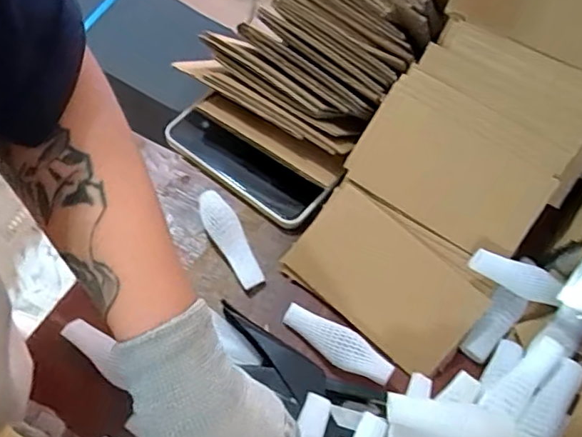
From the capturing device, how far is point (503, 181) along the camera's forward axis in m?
0.433

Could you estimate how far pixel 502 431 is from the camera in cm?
35.8

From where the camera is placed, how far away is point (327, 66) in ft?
1.589

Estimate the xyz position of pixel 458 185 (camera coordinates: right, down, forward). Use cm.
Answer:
(13.0, -2.6, 44.2)

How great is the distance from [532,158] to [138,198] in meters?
0.295

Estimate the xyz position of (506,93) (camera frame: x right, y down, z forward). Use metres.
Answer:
(0.171, -0.098, 0.448)

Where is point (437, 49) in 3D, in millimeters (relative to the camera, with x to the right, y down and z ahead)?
(120, -138, 464)

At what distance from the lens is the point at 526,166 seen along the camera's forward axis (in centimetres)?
43.1

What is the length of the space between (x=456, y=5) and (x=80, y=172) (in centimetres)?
35.1

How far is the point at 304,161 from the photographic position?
473 mm

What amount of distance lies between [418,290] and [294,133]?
16.1 cm

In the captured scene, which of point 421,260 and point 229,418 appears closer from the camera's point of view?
point 229,418

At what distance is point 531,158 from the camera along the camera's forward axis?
430 mm

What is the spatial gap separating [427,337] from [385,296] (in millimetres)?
42

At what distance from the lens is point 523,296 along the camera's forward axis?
0.424 meters

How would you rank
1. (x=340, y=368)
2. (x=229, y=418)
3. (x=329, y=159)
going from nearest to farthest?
1. (x=229, y=418)
2. (x=340, y=368)
3. (x=329, y=159)

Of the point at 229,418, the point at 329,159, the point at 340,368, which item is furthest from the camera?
the point at 329,159

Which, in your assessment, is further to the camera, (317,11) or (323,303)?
(317,11)

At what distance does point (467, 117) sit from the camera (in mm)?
448

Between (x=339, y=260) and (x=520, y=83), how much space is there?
201 mm

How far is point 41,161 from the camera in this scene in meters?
0.290

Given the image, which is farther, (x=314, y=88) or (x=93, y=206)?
(x=314, y=88)

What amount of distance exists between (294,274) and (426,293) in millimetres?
102
